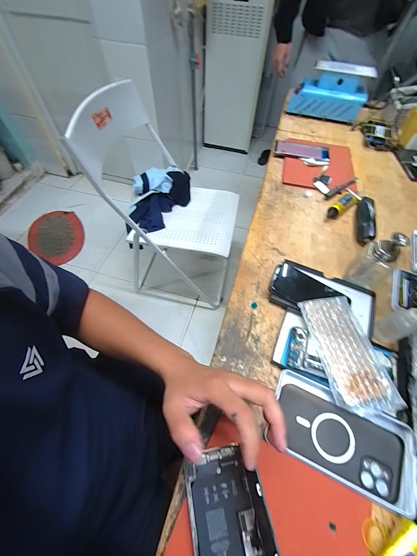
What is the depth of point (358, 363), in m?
0.357
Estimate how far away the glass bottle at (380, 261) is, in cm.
40.5
